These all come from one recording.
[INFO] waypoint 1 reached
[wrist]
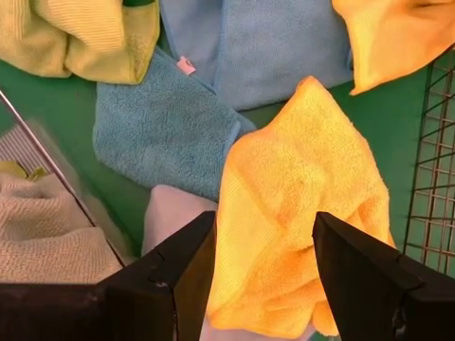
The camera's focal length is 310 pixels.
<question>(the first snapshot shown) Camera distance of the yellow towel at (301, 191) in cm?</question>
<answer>It's roughly 27.0 centimeters from the lens.</answer>
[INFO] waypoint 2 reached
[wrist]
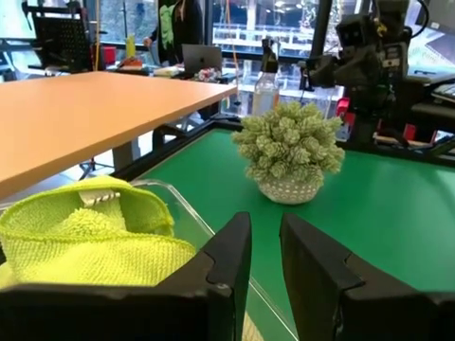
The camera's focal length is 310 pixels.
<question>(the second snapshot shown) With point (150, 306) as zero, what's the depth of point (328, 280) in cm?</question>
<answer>About 2.6 centimeters further away.</answer>
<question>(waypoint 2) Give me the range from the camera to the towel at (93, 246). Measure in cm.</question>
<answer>14.5 centimeters from the camera.</answer>
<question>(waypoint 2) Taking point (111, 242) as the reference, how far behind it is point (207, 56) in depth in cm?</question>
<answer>Point (207, 56) is 215.4 centimeters farther back.</answer>
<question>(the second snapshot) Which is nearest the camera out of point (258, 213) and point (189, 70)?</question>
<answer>Looks like point (258, 213).</answer>
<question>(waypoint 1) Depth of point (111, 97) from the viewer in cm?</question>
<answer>Estimated at 28.5 centimeters.</answer>
